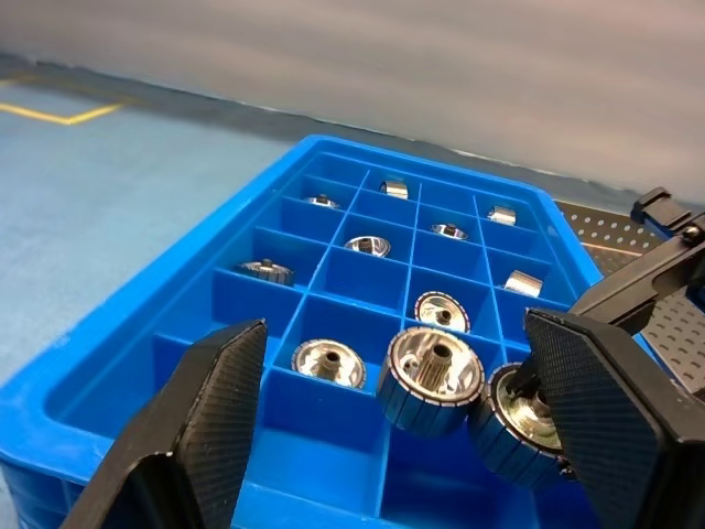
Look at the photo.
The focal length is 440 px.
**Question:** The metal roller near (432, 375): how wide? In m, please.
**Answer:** 0.033

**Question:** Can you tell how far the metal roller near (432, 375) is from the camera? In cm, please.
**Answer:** 14.7

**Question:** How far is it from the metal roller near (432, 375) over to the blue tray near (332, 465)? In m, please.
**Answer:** 0.068

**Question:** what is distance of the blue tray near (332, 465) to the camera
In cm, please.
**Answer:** 18.2

